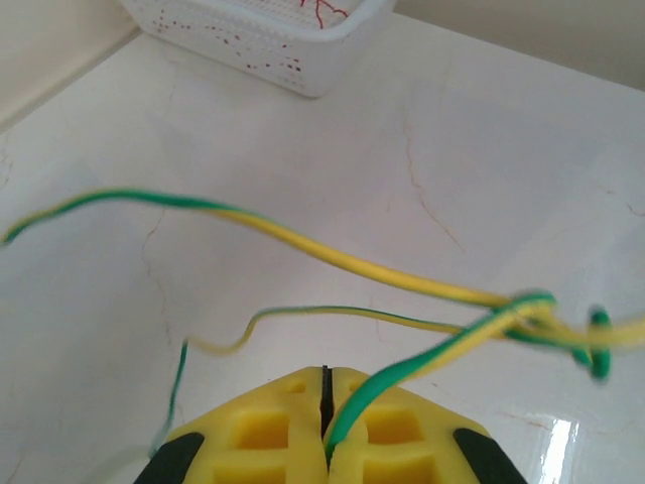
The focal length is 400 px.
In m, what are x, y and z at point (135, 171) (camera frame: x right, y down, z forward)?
(-0.190, -0.070, 0.399)

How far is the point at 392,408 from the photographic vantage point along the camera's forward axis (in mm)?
71

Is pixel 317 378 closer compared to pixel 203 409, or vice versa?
pixel 317 378

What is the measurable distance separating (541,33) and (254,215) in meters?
0.459

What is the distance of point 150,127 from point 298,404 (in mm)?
432

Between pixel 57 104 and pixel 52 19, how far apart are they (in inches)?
3.90

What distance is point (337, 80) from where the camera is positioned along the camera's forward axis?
458 millimetres

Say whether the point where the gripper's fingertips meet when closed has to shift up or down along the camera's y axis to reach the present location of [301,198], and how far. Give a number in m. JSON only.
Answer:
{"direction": "up", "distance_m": 0.077}

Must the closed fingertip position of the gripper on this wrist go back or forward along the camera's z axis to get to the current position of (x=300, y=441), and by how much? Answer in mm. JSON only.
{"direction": "back", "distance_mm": 31}

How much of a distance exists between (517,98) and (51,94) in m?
0.547

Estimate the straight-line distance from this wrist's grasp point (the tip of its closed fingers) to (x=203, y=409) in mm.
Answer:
229

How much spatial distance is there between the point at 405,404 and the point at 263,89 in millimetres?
451

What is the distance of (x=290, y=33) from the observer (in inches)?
13.86

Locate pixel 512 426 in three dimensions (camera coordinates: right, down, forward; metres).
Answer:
(0.136, 0.132, 0.281)

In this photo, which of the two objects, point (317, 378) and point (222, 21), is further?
point (222, 21)

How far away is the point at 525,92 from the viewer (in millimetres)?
466

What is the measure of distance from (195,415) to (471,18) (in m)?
0.590

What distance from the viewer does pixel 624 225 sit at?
370mm

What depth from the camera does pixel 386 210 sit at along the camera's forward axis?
377mm

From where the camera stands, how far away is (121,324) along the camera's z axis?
1.042 ft

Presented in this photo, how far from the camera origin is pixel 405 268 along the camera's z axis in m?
0.345

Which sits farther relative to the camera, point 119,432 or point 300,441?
point 119,432

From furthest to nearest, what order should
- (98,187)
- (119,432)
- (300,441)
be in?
(98,187) → (119,432) → (300,441)

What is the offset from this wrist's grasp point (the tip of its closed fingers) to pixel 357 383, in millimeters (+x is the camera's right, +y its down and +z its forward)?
(6, -5, -11)

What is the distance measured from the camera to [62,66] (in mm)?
481

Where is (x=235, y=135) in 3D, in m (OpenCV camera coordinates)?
(-0.094, -0.114, 0.425)

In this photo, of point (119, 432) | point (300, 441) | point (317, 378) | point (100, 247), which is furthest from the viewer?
point (100, 247)
